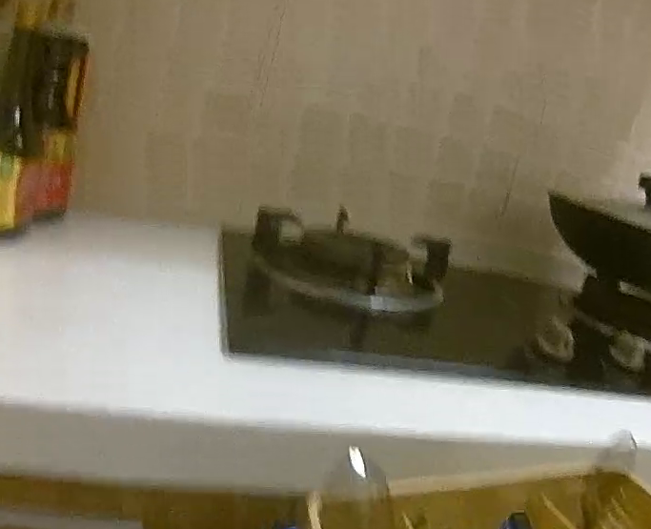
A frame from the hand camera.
<question>Let me check the distance from the surface at column 201, row 351 to the surface at column 11, row 498.
[A] 3.5 inches [B] 6.7 inches</question>
<answer>B</answer>
<question>Let me check the distance from the surface at column 518, row 425 to the surface at column 322, row 79.
[A] 24.7 inches [B] 14.6 inches</question>
<answer>A</answer>
<question>Let me check the distance from the surface at column 175, row 361 to the surface at column 8, row 211.
[A] 13.3 inches [B] 6.4 inches [C] 27.7 inches [D] 57.8 inches</question>
<answer>A</answer>
